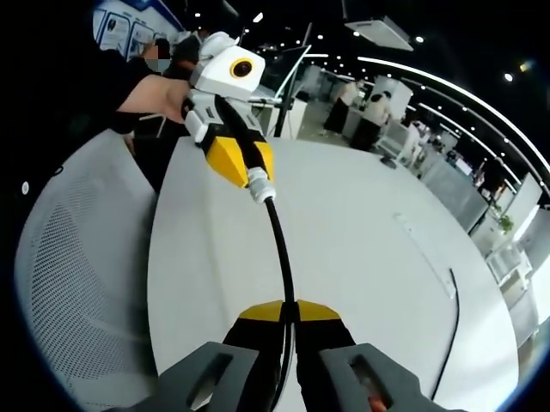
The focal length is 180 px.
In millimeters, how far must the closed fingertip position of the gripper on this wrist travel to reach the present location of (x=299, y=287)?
132

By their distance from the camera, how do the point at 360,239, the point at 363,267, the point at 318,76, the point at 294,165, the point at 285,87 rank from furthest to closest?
the point at 318,76 → the point at 285,87 → the point at 294,165 → the point at 360,239 → the point at 363,267

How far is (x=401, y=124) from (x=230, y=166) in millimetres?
2881

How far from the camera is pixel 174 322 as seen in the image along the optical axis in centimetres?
16.5

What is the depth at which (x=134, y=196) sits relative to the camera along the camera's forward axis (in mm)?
259

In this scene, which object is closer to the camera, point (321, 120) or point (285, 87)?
point (285, 87)

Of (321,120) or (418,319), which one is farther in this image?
(321,120)

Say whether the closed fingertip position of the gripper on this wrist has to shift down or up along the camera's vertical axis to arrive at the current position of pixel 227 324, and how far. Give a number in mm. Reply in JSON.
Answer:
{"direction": "down", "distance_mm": 73}

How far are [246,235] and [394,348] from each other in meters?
0.31

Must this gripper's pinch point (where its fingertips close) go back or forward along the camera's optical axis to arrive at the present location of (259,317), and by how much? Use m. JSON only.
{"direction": "back", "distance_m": 0.044}

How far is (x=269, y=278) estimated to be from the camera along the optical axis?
0.25 meters

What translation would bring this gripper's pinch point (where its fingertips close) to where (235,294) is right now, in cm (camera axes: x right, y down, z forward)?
(-6.6, 4.5, 9.2)

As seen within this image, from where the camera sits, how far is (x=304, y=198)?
0.41 m

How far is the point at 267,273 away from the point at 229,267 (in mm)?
56

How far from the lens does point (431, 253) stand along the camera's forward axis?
0.38 m

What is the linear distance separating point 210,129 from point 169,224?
0.660ft

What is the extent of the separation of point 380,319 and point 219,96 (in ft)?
1.28

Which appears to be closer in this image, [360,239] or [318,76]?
[360,239]

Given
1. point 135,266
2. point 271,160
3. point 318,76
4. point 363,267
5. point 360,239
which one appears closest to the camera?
point 271,160

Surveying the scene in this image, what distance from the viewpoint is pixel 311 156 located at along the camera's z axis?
597mm

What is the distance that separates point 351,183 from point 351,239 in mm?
240

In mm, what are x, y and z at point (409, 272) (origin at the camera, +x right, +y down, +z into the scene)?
(277, 129, 312)

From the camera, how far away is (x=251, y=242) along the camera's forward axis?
0.940 ft

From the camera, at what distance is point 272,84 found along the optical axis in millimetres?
580

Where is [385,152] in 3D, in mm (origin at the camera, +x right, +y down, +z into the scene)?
(1559, -926, 2335)

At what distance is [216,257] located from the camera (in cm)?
25.2

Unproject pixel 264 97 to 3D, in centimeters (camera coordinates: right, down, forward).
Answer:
(-6.2, -39.8, 53.2)
